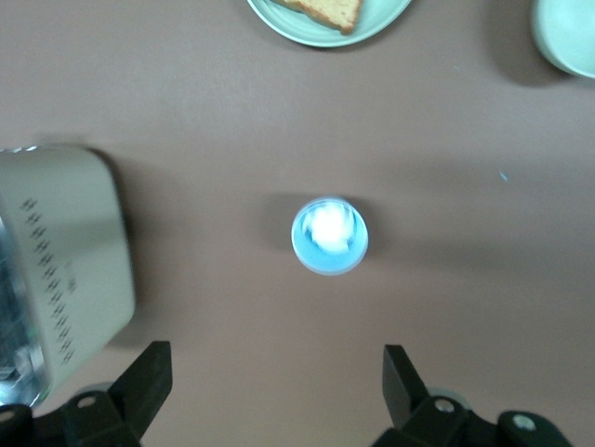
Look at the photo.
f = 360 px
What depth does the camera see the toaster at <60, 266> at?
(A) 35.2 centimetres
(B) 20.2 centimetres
A
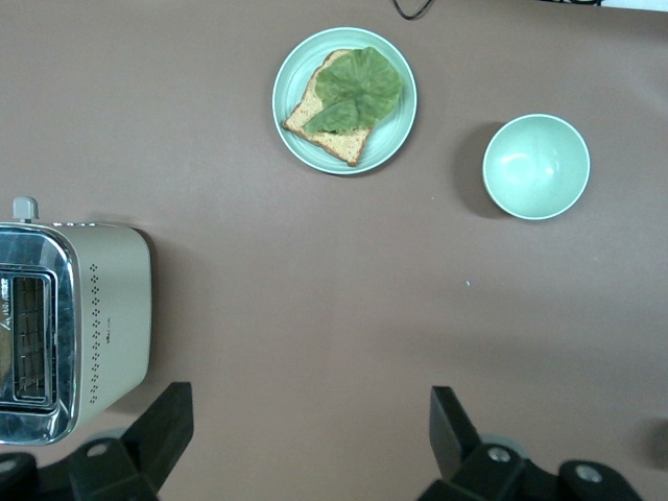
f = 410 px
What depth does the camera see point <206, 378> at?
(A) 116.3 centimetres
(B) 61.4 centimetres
B
